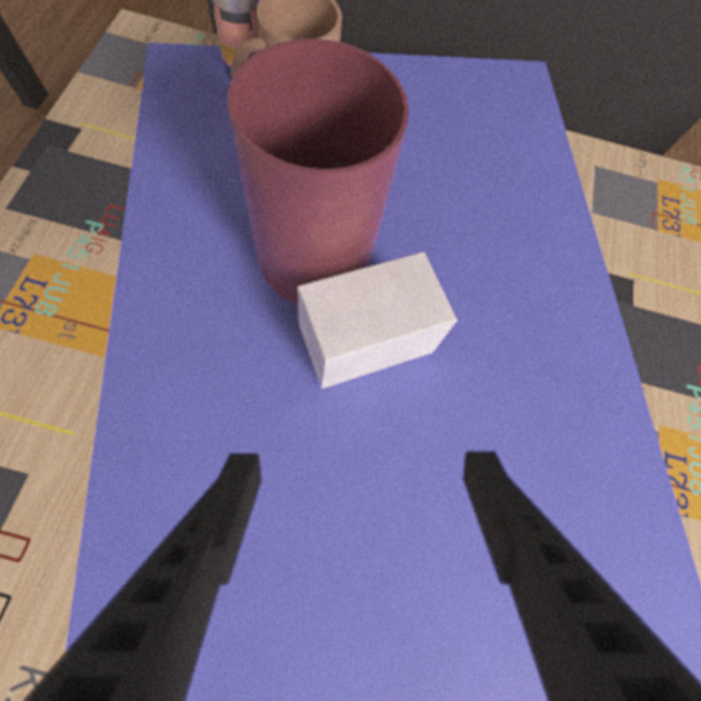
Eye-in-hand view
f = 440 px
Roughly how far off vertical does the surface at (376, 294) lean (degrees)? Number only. 90
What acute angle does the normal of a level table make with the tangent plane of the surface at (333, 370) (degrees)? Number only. 0
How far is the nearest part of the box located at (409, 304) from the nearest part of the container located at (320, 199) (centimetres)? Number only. 0.9
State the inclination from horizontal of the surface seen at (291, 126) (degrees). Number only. 90
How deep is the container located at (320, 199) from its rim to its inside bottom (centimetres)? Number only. 15.1
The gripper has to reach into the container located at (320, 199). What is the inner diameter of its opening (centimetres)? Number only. 9.4
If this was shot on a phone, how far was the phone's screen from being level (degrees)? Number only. 21
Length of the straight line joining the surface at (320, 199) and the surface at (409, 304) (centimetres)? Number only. 9.9
